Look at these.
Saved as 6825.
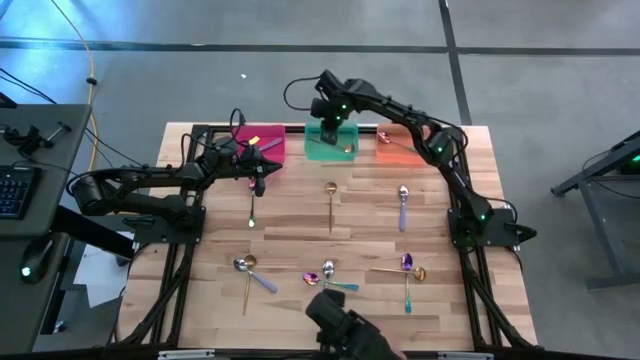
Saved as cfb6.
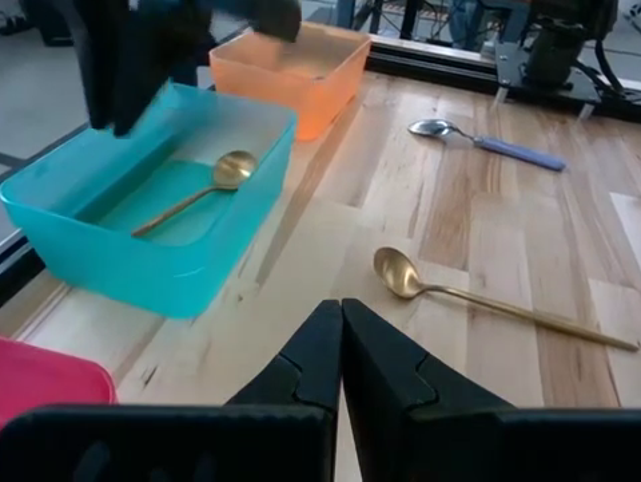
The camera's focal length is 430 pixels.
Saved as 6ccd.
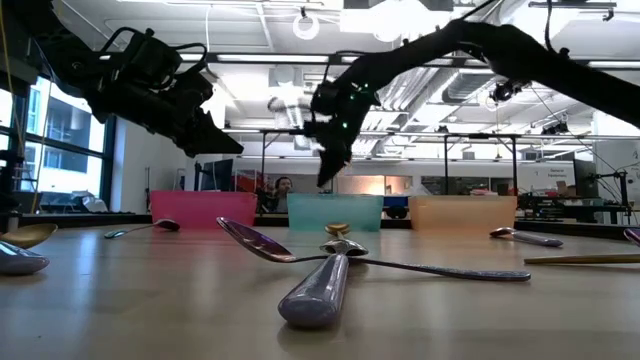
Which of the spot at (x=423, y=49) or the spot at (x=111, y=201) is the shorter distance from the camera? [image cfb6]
the spot at (x=111, y=201)
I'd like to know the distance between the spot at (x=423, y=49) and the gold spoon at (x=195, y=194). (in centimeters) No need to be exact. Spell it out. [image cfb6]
forty-eight centimetres
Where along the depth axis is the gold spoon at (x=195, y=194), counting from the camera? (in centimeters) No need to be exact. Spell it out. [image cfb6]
thirty-five centimetres
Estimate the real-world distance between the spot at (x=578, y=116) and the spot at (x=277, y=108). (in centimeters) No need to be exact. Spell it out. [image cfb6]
forty-four centimetres
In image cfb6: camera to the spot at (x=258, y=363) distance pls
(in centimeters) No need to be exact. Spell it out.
twenty-four centimetres
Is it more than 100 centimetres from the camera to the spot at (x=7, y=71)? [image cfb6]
yes
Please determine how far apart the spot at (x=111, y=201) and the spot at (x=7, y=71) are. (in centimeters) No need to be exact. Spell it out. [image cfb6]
three hundred five centimetres
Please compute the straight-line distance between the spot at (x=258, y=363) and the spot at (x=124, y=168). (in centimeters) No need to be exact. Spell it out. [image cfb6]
twenty centimetres
